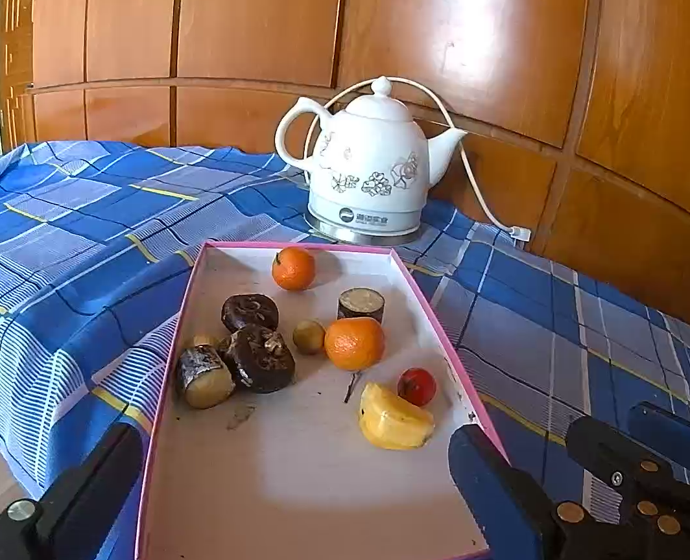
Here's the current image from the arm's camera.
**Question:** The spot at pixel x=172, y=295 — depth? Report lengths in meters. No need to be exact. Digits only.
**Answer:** 0.31

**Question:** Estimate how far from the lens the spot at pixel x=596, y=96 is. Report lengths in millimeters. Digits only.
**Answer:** 445

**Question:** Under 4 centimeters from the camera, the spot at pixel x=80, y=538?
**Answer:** no

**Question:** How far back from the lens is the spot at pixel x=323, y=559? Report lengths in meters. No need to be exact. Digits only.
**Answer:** 0.16

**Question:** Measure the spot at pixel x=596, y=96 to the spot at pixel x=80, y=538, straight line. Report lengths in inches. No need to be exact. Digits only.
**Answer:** 26

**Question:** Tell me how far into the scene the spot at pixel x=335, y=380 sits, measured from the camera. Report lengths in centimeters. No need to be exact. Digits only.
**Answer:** 26

